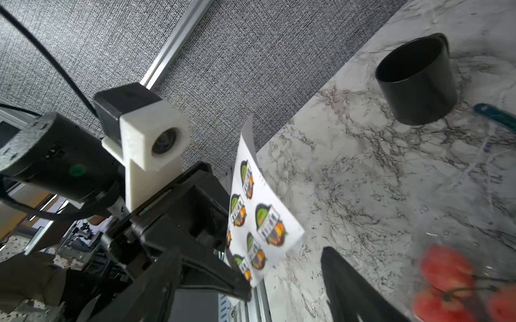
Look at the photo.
1. For the strawberry box at (x=447, y=275) to come late in a sideways sweep across the picture, which side should the sweep start on, right or left?
left
2. Which way, left or right, should you tell someone standing behind the camera and facing the same way to turn so the strawberry box at (x=447, y=275) is straight ahead?
right
